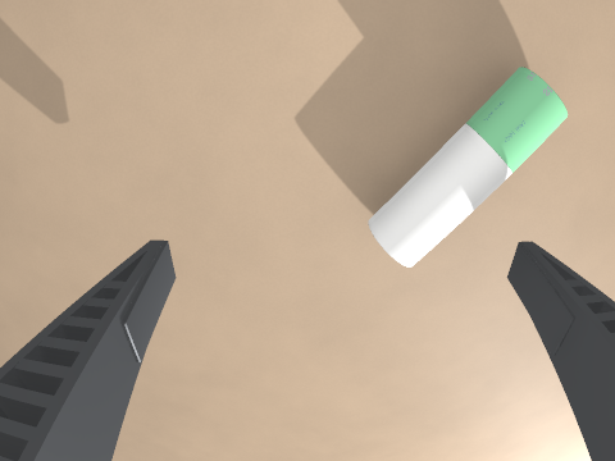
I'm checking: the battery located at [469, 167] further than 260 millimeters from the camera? no
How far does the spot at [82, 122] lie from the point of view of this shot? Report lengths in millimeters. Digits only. 116
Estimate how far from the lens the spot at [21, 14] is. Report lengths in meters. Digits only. 0.094
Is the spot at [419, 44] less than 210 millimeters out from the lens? yes
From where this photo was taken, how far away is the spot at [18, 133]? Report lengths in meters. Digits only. 0.116
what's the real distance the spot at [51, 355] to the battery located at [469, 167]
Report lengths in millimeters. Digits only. 115
